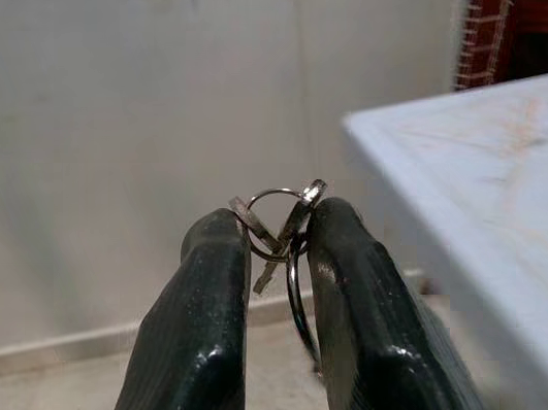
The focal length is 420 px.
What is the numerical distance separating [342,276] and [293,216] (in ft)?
0.109

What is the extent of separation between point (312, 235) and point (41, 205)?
86.1cm

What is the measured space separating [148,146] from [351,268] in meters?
0.789

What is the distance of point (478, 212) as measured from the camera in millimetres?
261

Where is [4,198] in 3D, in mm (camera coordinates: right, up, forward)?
(-536, 14, 797)

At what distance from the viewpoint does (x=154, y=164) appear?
2.679ft

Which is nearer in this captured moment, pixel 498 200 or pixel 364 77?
pixel 498 200

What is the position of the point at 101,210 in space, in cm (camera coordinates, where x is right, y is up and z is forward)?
(-35.2, -1.1, 83.3)

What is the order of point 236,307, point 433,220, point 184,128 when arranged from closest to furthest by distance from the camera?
point 236,307, point 433,220, point 184,128

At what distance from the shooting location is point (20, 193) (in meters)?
0.798

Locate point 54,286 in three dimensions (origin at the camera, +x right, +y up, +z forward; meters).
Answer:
(-0.484, -0.180, 0.889)

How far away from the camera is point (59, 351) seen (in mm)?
981

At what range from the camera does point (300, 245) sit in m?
0.103

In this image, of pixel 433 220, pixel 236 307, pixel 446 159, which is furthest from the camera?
pixel 446 159

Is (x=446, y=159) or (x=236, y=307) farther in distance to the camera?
(x=446, y=159)

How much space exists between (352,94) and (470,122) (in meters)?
0.488

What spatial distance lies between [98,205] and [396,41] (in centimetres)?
66.7

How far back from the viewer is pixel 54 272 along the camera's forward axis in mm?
873

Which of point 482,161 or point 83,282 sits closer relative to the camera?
point 482,161

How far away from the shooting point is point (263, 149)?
32.92 inches

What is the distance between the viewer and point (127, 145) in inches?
31.46

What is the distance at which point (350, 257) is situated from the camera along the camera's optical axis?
73mm

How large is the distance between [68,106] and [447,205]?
736 millimetres
